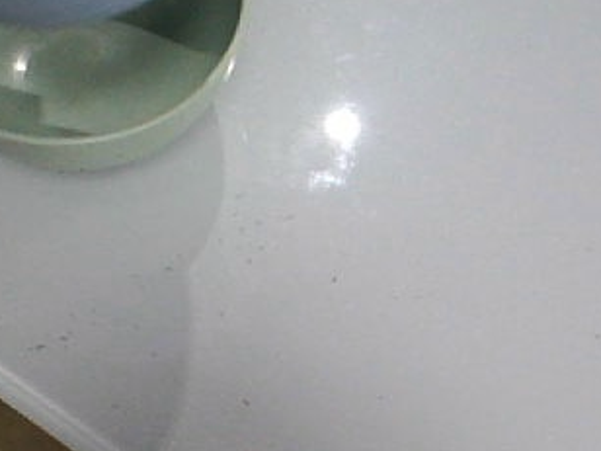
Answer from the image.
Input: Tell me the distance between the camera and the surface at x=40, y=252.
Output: Looking through the camera, the surface at x=40, y=252 is about 37.5 cm away.
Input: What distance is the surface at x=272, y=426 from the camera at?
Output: The surface at x=272, y=426 appears at a camera distance of 35.1 cm.
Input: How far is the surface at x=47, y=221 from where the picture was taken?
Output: Relative to the camera, the surface at x=47, y=221 sits at a depth of 38.1 cm.
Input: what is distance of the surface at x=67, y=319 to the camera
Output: In this image, the depth of the surface at x=67, y=319 is roughly 36.4 cm.
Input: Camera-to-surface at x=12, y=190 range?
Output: The camera sees the surface at x=12, y=190 at a depth of 38.7 cm.
